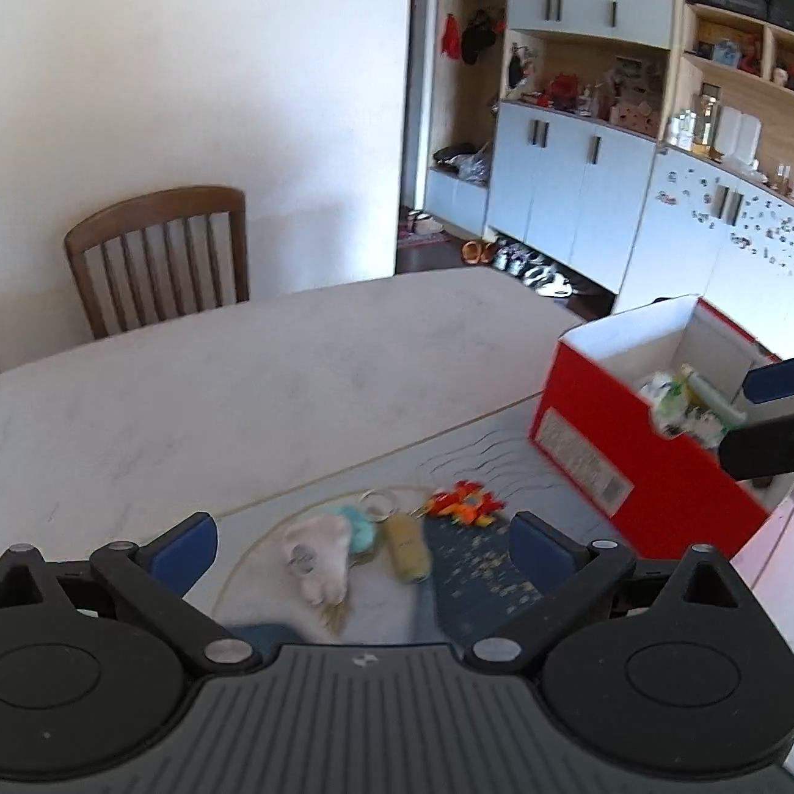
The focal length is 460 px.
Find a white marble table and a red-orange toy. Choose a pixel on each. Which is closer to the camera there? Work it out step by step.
White marble table: at (185, 391), depth ≈ 42.4 cm
Red-orange toy: at (463, 504), depth ≈ 32.3 cm
Comparison: 32.3 < 42.4
Closer to the camera: red-orange toy
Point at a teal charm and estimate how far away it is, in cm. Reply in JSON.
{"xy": [358, 523], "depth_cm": 29.7}
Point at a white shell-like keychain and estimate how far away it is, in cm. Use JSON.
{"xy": [317, 552], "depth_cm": 26.7}
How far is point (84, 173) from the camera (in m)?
0.817
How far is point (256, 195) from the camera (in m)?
1.095
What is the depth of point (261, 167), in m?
1.052
